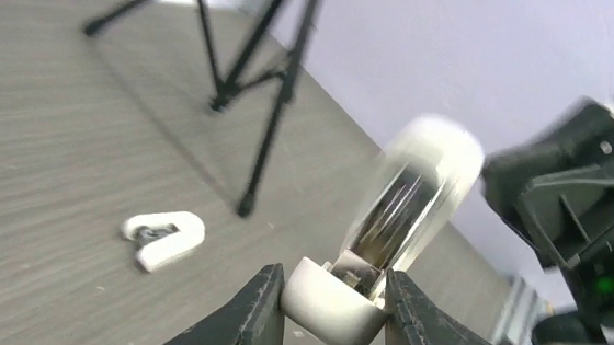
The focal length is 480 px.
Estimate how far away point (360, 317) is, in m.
0.121
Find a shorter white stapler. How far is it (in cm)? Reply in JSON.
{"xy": [167, 233], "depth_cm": 41.9}
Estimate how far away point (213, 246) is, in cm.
47.0
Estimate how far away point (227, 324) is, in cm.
9.4
